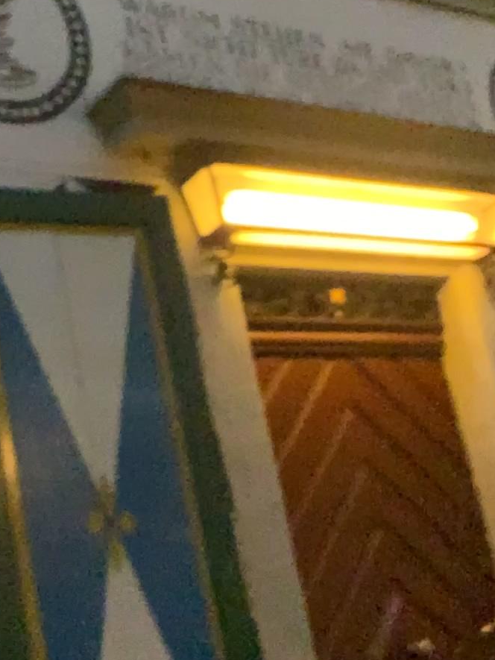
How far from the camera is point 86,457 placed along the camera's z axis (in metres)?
3.16

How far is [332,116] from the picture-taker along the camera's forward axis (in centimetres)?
415

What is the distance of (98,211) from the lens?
3.43m

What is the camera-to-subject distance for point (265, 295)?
13.3 feet

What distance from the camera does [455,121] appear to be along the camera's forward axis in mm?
4635

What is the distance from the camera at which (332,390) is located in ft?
13.6

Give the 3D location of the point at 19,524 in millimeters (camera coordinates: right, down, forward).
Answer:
(-564, 481, 2960)

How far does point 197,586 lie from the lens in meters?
3.22

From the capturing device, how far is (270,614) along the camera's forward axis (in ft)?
11.2

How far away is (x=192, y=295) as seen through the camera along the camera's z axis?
359cm
